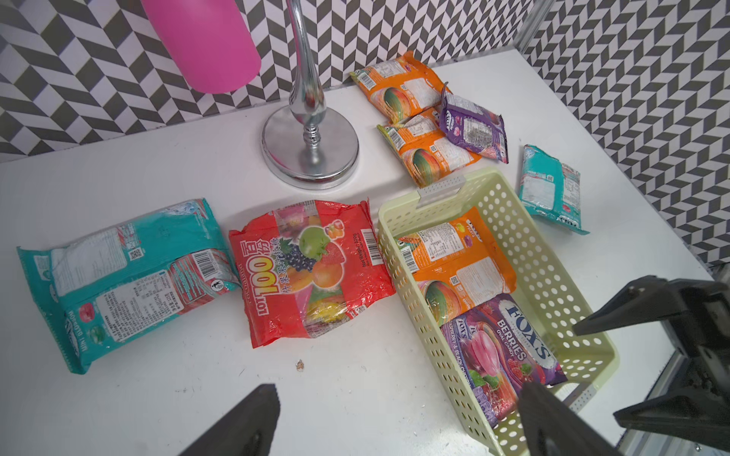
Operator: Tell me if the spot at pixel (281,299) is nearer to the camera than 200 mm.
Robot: Nope
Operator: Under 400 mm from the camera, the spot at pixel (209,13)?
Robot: Yep
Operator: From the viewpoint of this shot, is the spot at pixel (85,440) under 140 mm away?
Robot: Nope
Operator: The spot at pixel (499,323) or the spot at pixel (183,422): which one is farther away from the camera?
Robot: The spot at pixel (499,323)
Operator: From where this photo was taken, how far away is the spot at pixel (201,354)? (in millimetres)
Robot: 288 mm
